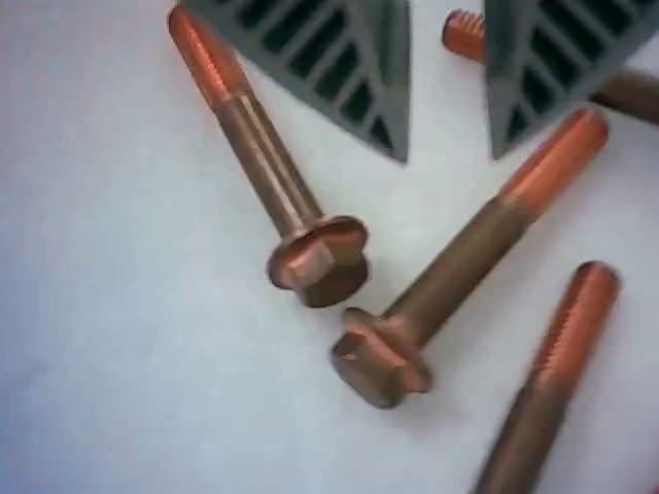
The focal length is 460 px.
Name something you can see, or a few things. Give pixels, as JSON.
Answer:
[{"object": "bolts", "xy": [453, 268]}]

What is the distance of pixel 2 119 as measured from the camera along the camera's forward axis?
19.1 cm

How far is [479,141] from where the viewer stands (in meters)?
0.189

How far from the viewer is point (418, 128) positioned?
18.8cm
